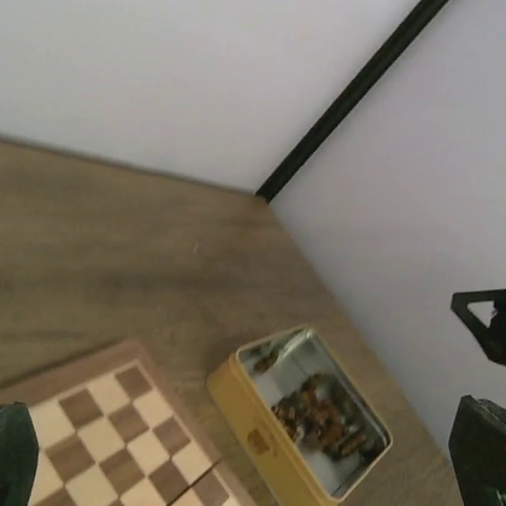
<question>For the TCP to reach the yellow tin at pixel x=310, y=484, what translation is needed in the TCP frame in metres? Leave out the unit. Use signs: + is right and down and forward.</question>
<answer>(+0.066, +0.319, +0.248)</answer>
